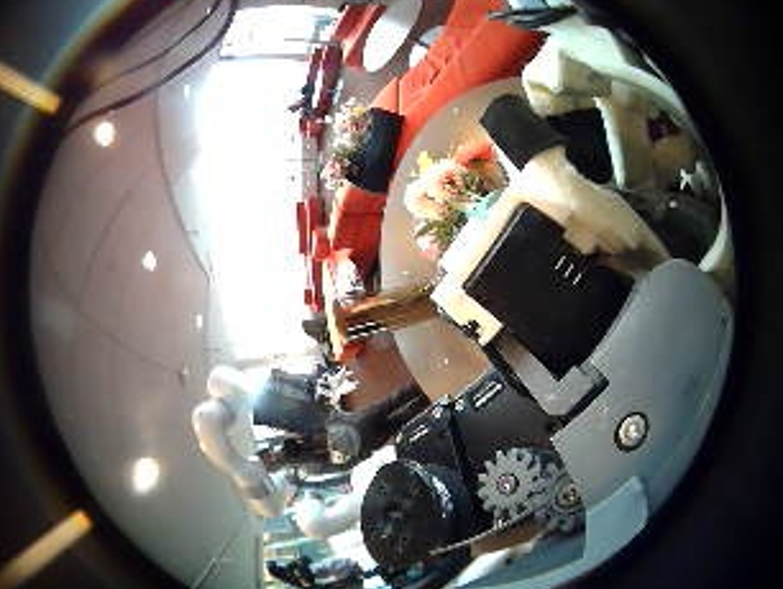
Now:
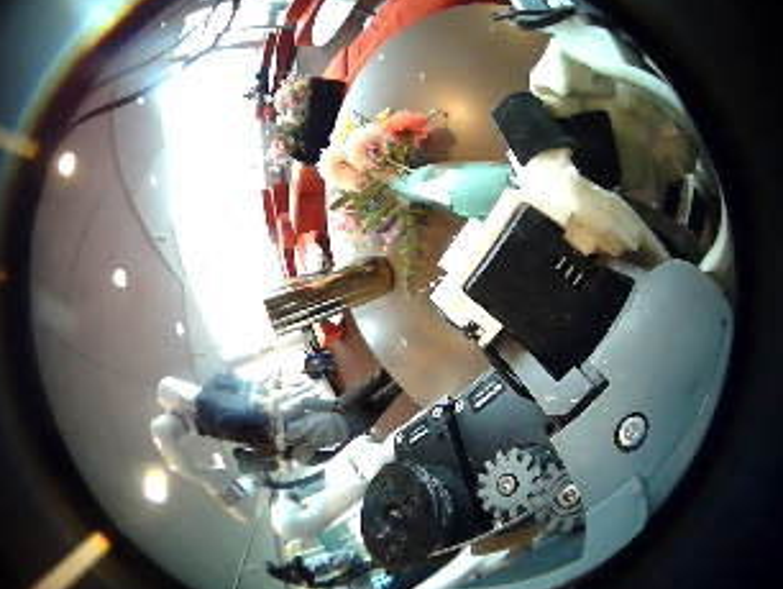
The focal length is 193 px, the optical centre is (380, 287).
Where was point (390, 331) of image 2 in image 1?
[433, 351]
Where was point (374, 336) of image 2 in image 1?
[413, 355]
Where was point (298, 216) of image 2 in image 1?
[337, 232]
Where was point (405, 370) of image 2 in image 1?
[439, 387]
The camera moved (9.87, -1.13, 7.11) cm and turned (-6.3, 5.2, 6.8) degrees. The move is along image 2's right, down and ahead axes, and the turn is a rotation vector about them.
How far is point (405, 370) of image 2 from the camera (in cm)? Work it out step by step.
Same point in image 1: (439, 387)
Lens distortion: too large to triangulate
Depth by eye ≈ 52.3 cm
